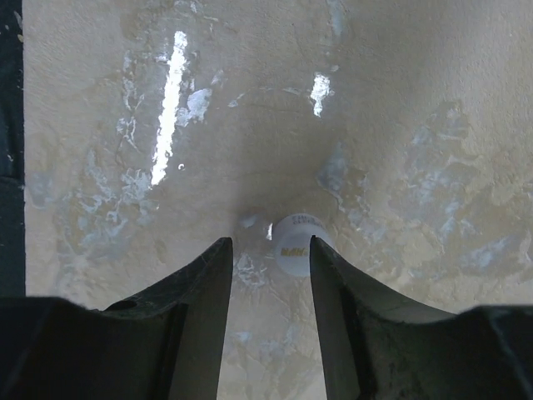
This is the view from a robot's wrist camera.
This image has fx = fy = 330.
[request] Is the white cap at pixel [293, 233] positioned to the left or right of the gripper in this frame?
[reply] right
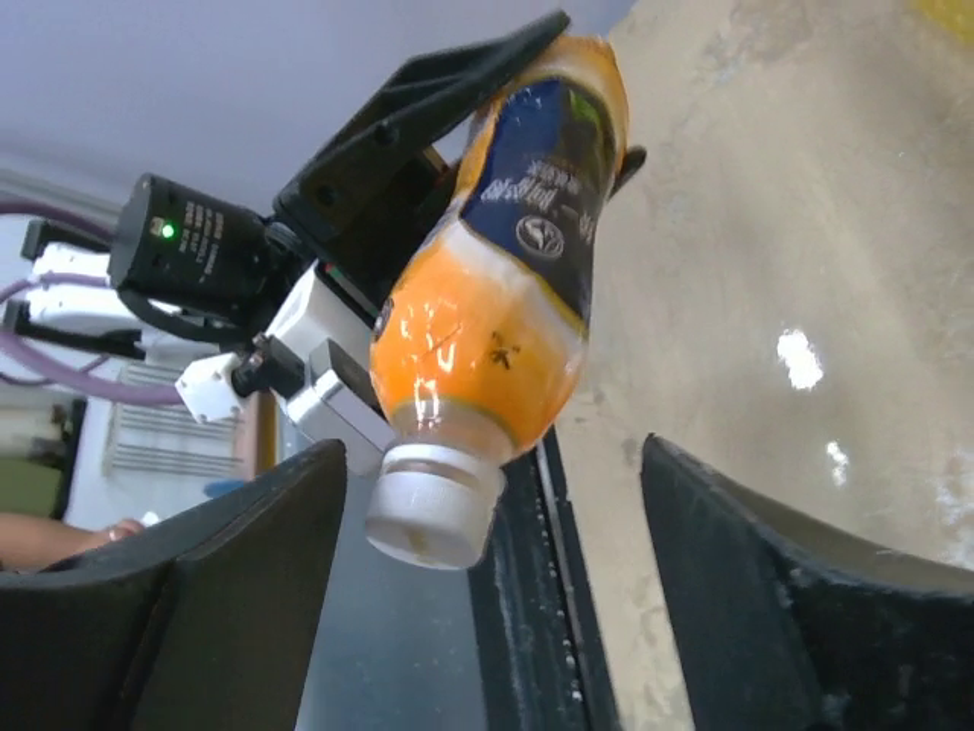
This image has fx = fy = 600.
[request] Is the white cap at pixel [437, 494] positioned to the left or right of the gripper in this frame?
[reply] left
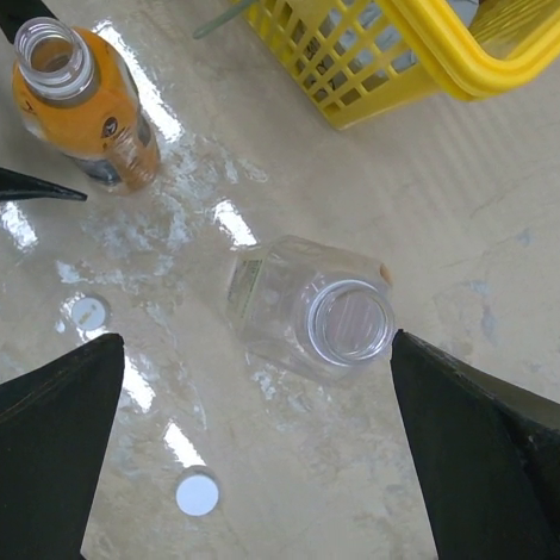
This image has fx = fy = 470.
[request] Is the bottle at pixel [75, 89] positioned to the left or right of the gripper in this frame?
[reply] left
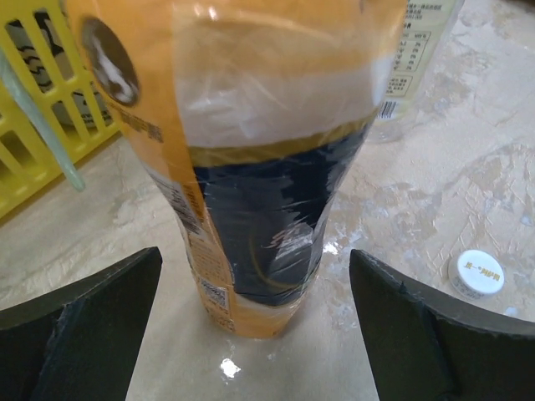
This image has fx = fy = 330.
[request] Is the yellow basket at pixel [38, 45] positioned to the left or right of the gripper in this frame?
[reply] left
